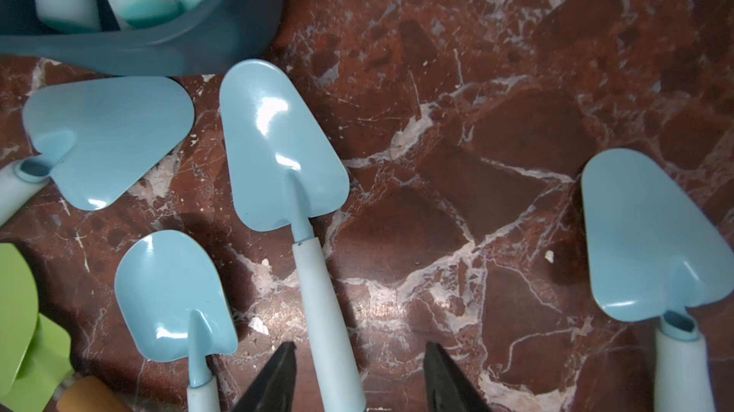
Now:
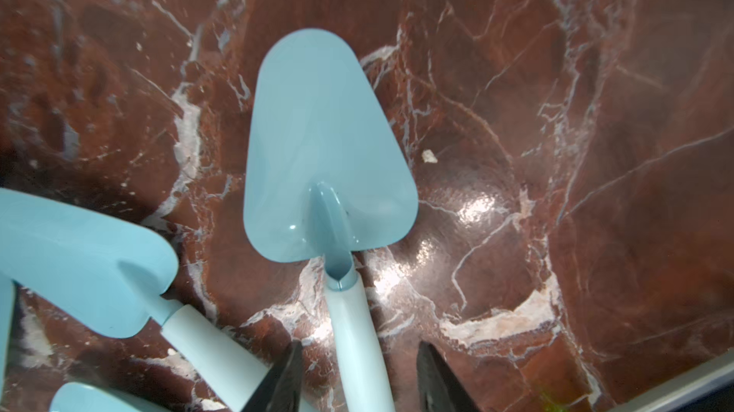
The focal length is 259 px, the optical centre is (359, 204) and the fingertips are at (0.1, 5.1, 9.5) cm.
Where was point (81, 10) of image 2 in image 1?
[407, 18]
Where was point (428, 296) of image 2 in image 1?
[487, 347]
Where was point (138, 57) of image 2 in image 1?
[419, 67]
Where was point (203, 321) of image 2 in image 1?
[324, 258]
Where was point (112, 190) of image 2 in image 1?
[329, 125]
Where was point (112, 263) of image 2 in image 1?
[285, 170]
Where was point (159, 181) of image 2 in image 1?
[367, 143]
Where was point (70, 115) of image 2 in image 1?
[344, 62]
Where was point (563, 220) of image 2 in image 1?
[602, 352]
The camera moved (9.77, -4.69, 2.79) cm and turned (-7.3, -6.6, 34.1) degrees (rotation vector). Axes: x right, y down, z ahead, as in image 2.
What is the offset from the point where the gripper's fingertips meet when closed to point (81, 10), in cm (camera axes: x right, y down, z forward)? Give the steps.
Same point in image 1: (407, 18)
Lens distortion: small
Corrected for the turn = (407, 18) rotated by (7.3, 6.6, -34.1) degrees = (306, -40)
Shift in x = 306 - 81 = 225 px
Pixels from centre = 306 - 359 = -53 px
Depth = (focal length · move right - pixels from centre · move ahead) / shift = (259 · 9.77 - (-53) · 2.79) / 225 = (2530.43 - (-147.87)) / 225 = 2678.3 / 225 = 11.9 cm
Right of the camera ≈ -12.8 cm
Down from the camera ≈ -8.4 cm
Offset = (right, down, depth) - fingertips = (-12.8, -8.4, 11.9) - (0.1, 5.1, 9.5) = (-12.9, -13.5, 2.4) cm
Between the fingers? no
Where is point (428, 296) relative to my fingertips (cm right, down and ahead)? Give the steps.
Same point in image 1: (487, 347)
Lens distortion: small
Corrected for the turn = (487, 347) rotated by (7.3, 6.6, -34.1) degrees = (572, 212)
Shift in x = 572 - 428 = 144 px
Pixels from centre = 572 - 359 = 213 px
Depth = (focal length · move right - pixels from centre · move ahead) / shift = (259 · 9.77 - 213 · 2.79) / 144 = (2530.43 - 594.27) / 144 = 1936.16 / 144 = 13.4 cm
Right of the camera ≈ 3.6 cm
Down from the camera ≈ 4.5 cm
Offset = (right, down, depth) - fingertips = (3.6, 4.5, 13.4) - (0.1, 5.1, 9.5) = (3.5, -0.6, 3.9) cm
Between the fingers? no
